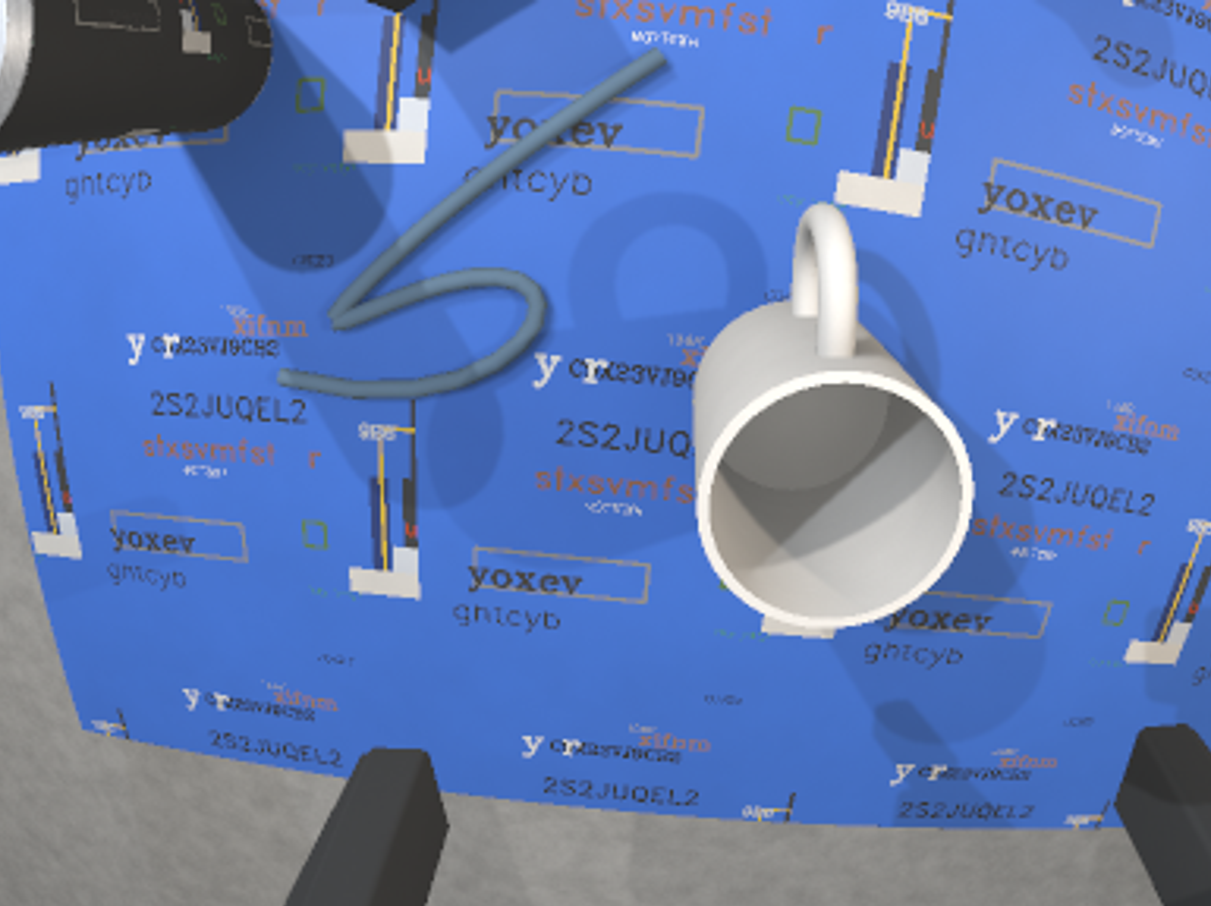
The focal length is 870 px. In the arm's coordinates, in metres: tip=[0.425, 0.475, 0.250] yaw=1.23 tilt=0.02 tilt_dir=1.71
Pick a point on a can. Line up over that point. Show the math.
Can: pixel (67, 70)
Going straight down, the gripper lands at: (723, 367)
Offset right in the image ≈ -0.151 m
Offset up in the image ≈ 0.114 m
Image right, in the arm's axes = (cos(yaw), sin(yaw)) = (cos(1.23), sin(1.23)) = (0.334, 0.942)
Image up, in the arm's axes = (-sin(yaw), cos(yaw)) = (-0.942, 0.334)
Move = offset right × image right + offset up × image up = -0.151 × (0.334, 0.942) + 0.114 × (-0.942, 0.334) = (-0.158, -0.104) m
Goal = tip + move = (0.425, 0.475) + (-0.158, -0.104) = (0.267, 0.371) m
Distance to move = √((-0.158)² + (-0.104)²) = 0.189 m
Lined up already (within 0.02 m)? 0.189 ≥ 0.02, so no
